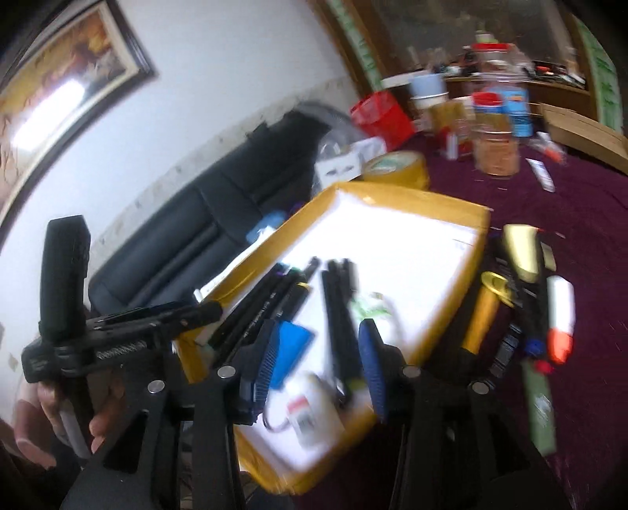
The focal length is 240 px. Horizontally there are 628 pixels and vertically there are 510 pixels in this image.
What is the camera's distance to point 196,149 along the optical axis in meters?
1.105

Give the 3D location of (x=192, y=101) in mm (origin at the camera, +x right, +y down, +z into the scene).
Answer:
(-692, -919, 990)

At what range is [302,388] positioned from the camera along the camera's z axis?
0.158 meters

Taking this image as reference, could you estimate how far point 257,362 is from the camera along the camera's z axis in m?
0.085

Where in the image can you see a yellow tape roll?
(397, 165)

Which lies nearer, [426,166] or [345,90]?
[426,166]

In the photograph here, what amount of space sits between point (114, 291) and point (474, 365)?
51.76 inches

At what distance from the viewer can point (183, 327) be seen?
150mm

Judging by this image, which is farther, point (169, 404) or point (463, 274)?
point (463, 274)

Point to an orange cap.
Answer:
[561, 346]

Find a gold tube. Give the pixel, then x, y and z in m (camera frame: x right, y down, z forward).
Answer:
[484,314], at (0.145, 0.042, 0.166)

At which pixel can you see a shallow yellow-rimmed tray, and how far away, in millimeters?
(412,195), 275 millimeters

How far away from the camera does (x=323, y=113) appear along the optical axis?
1.164 m

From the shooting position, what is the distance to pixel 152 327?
0.383ft

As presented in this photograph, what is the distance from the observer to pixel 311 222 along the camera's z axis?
34.8 cm

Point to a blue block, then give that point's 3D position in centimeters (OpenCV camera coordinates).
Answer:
(292, 346), at (-2.1, 7.4, 20.9)

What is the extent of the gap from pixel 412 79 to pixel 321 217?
346mm

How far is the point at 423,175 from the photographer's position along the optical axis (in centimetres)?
33.0

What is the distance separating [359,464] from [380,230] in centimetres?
26.0

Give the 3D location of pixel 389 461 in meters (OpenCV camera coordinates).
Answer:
(0.053, 0.141, 0.124)

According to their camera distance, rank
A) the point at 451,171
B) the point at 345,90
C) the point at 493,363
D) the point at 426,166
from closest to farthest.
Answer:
the point at 493,363 < the point at 451,171 < the point at 426,166 < the point at 345,90

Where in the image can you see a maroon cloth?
(568,235)

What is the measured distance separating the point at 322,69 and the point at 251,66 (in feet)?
1.786
